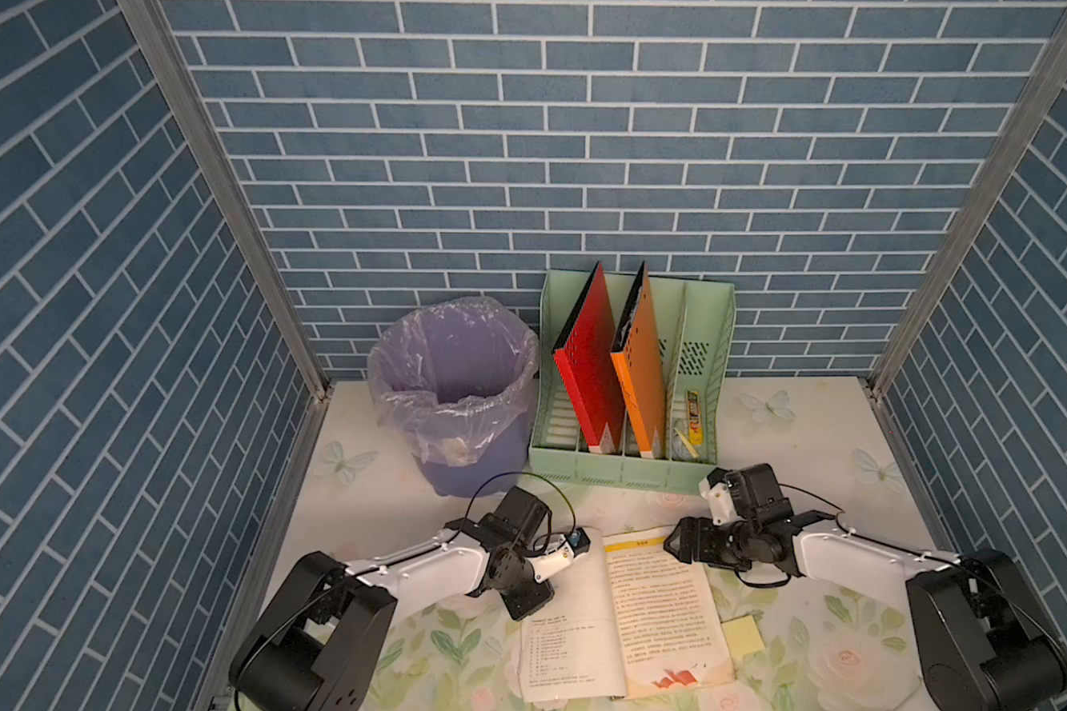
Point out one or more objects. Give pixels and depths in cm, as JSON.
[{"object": "pens in organizer", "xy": [695, 436], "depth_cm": 112.8}, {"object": "red folder", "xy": [588, 357], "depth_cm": 87.3}, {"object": "purple trash bin", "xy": [453, 381], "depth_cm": 104.0}, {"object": "orange folder", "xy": [635, 349], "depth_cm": 87.9}]
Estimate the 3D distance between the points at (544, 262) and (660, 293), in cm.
21.4
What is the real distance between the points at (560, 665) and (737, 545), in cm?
30.6
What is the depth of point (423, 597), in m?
0.569
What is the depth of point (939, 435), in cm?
108.7
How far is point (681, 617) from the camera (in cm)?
89.7
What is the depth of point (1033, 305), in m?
0.860
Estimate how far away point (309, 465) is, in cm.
110.6
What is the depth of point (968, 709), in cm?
46.7
